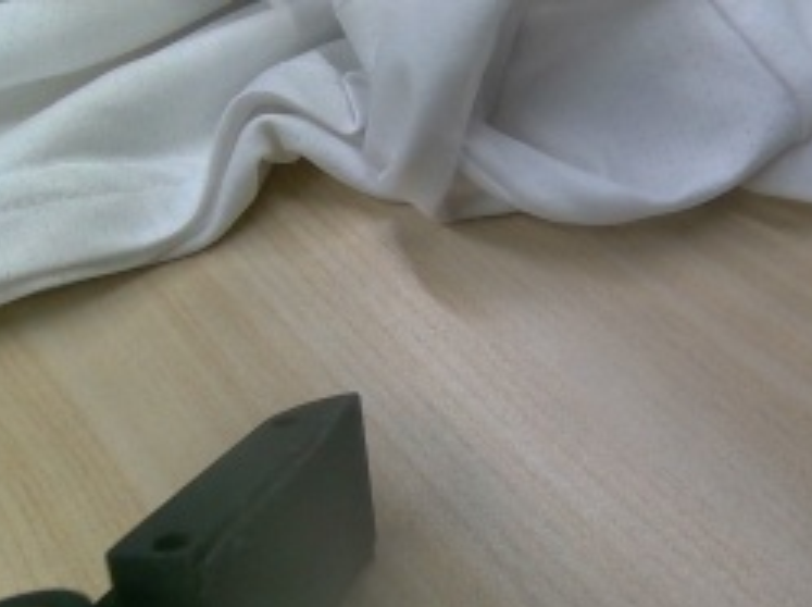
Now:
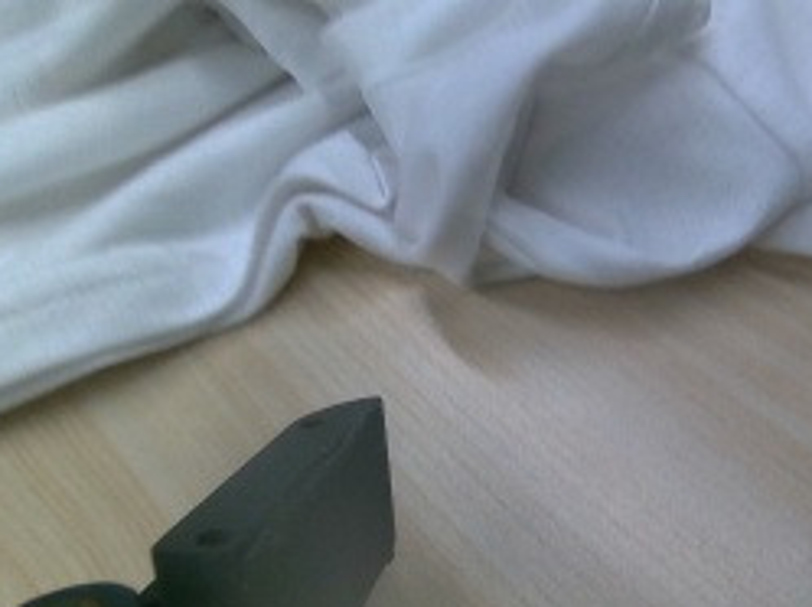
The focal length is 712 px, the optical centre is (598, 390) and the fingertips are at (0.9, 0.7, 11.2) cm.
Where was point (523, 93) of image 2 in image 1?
[505, 10]
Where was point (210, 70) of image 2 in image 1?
out of view
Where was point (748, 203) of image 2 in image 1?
[741, 141]
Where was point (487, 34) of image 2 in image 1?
out of view
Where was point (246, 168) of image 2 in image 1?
[206, 83]
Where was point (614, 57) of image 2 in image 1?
out of view
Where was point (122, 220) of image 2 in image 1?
[67, 131]
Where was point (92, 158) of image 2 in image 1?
[37, 65]
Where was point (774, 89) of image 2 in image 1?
[775, 20]
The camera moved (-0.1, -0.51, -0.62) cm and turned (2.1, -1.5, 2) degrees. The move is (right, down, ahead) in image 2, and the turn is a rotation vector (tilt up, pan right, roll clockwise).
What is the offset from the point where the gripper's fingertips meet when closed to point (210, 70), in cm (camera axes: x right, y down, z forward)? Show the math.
Same point in image 1: out of view, so can't triangulate
Depth by eye ≈ 15.1 cm
Right of the camera = (x - centre x) * depth / focal length = (210 - 598) * 15.1 / 712 = -8.2 cm
Down from the camera = (y - centre y) * depth / focal length = (70 - 390) * 15.1 / 712 = -6.8 cm
Offset = (right, down, depth) - fingertips = (-8.2, -6.8, 15.1) - (0.9, 0.7, 11.2) = (-9.1, -7.5, 3.9) cm
Between the fingers? no
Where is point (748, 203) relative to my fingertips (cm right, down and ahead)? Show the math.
Same point in image 1: (741, 141)
Lens distortion: small
Without the rotation = (741, 141) rotated by (-2.1, 1.5, -2) degrees = (750, 164)
Parallax in y = 164 - 203 = -39 px
Pixels from centre = 164 - 390 = -226 px
Depth = (focal length * move down - pixels from centre * move ahead) / parallax = (712 * (-0.51) - (-226) * (-0.62)) / (-39) = (-363.12 - 140.12) / (-39) = -503.24 / (-39) = 12.9 cm
Right of the camera = (x - centre x) * depth / focal length = (748 - 598) * 12.9 / 712 = 2.7 cm
Down from the camera = (y - centre y) * depth / focal length = (203 - 390) * 12.9 / 712 = -3.4 cm
Offset = (right, down, depth) - fingertips = (2.7, -3.4, 12.9) - (0.9, 0.7, 11.2) = (1.8, -4.1, 1.7) cm
Between the fingers? no
